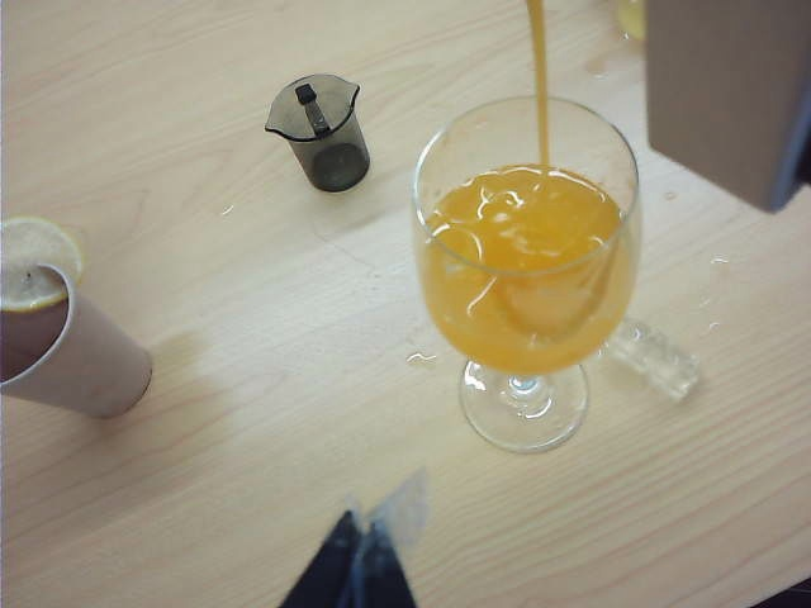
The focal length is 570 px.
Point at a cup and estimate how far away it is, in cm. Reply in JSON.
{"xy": [69, 357], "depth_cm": 31.3}
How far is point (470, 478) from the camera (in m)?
0.329
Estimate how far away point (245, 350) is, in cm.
38.9
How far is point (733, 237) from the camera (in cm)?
36.8
